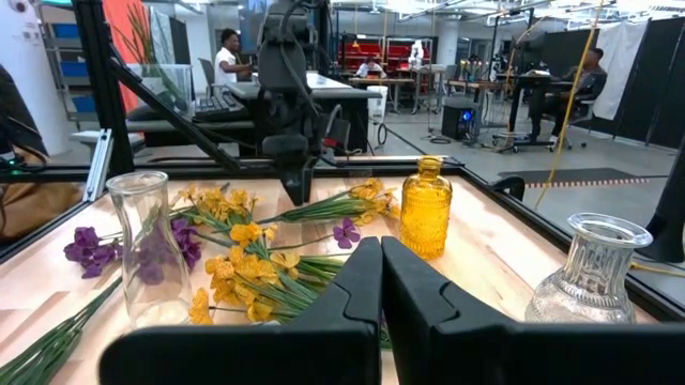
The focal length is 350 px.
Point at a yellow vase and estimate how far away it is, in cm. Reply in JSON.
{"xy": [426, 187], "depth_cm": 44.7}
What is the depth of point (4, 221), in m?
0.71
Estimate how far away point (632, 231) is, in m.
0.25
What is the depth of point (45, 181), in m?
0.69
